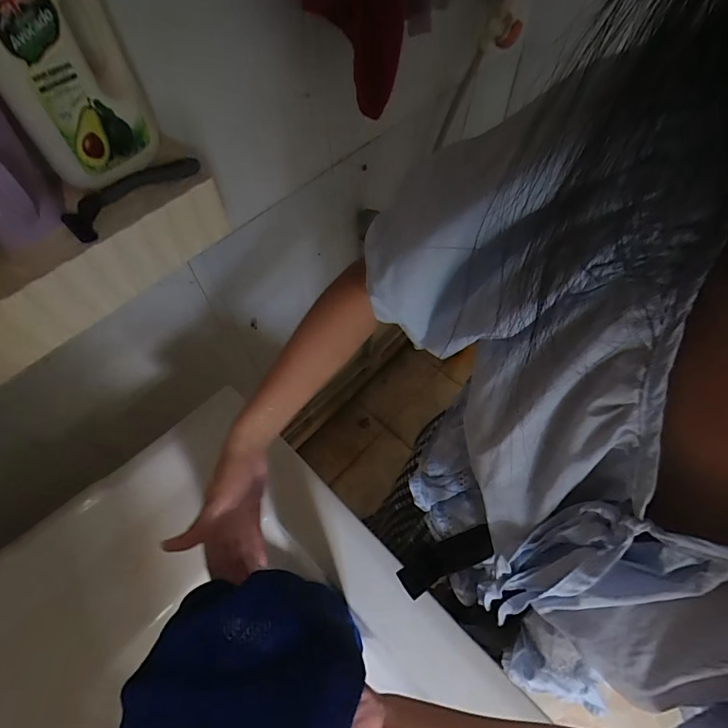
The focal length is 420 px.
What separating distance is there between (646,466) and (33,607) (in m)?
0.627

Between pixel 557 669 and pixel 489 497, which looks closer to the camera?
pixel 489 497

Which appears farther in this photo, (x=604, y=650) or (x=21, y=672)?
(x=21, y=672)

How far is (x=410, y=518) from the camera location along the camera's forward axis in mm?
586

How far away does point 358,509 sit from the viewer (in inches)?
47.18

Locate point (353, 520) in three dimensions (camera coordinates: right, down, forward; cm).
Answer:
(-1.3, 19.4, 52.0)

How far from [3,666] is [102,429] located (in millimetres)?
309

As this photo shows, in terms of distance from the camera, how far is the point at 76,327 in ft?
1.414

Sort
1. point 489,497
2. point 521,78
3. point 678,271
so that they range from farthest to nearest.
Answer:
point 521,78
point 489,497
point 678,271

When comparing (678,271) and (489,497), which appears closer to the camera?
(678,271)

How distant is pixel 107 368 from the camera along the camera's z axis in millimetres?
632

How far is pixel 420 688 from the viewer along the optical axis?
18.18 inches

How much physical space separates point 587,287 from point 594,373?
0.043 meters

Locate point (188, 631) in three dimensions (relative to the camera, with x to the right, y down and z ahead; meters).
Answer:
(-0.115, 0.176, 0.276)

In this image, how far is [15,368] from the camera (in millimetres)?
407

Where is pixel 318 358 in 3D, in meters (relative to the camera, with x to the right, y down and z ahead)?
(-0.045, -0.006, 0.411)

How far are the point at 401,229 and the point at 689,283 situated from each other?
15.9 centimetres

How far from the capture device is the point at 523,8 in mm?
745

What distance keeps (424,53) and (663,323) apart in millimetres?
582

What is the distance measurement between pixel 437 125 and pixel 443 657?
908 millimetres

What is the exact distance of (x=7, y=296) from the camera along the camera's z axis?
0.362 metres

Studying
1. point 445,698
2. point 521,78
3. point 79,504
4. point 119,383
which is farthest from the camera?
point 521,78

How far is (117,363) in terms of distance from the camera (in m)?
0.637
